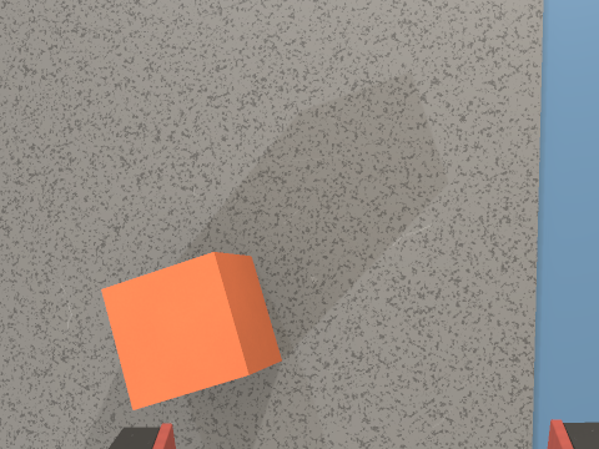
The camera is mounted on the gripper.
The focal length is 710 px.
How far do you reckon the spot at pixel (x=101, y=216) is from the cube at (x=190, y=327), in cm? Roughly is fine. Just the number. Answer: 8
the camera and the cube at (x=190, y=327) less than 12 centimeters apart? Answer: no
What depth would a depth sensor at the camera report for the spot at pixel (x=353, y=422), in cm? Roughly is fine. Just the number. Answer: 25
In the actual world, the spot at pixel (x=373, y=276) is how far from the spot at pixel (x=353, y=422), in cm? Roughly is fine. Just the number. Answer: 5
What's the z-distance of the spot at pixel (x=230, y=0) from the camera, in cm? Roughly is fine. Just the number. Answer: 27
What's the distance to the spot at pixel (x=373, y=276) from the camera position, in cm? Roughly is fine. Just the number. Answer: 25
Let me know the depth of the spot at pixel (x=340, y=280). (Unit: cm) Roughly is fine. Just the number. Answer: 26
